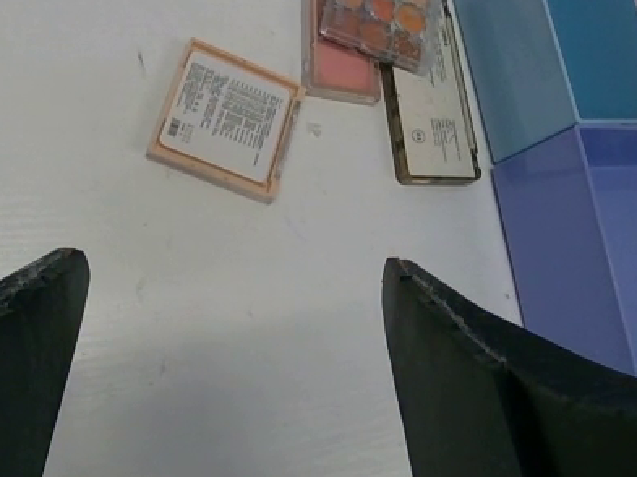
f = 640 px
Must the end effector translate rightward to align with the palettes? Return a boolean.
false
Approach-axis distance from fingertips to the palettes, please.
16.3 cm
